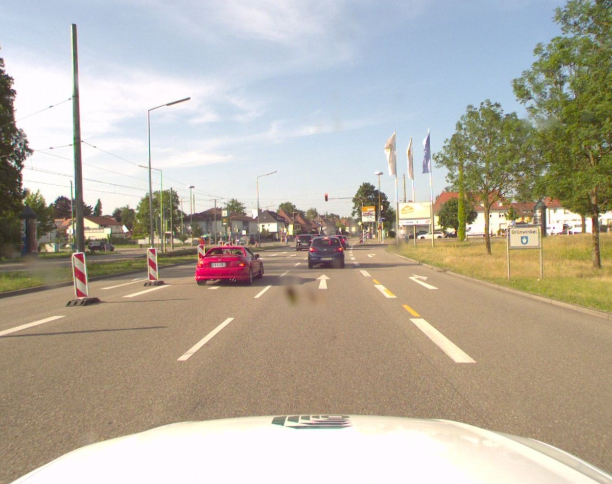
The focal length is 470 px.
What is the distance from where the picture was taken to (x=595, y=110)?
15609 millimetres

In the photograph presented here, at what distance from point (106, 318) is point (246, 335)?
3231mm

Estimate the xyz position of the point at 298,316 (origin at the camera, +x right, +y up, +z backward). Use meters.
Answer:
(-0.15, -1.38, -8.91)

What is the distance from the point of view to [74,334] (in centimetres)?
744

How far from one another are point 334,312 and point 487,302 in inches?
147

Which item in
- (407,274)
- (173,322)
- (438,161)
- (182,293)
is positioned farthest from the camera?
(438,161)

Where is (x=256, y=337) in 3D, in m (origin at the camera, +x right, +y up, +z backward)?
(-0.74, -1.40, -7.10)

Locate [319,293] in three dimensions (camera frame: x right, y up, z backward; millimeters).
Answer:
(345, -1319, -12470)

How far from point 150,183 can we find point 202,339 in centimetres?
2056

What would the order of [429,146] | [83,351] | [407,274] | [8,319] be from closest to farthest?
[83,351]
[8,319]
[407,274]
[429,146]

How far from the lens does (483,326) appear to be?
7.80m

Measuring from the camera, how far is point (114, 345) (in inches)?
260

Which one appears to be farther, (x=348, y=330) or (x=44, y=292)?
(x=44, y=292)

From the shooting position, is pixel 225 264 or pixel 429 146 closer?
pixel 225 264

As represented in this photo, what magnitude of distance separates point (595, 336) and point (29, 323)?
30.4 feet

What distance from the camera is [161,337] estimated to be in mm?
7191

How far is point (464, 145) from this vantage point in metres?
29.6

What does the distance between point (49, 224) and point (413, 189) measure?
204ft

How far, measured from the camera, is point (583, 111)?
15.4m

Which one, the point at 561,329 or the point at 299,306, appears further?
the point at 299,306

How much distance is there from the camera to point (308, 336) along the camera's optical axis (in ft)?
23.4

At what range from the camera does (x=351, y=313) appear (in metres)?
9.17

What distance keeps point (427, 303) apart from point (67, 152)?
16576 mm
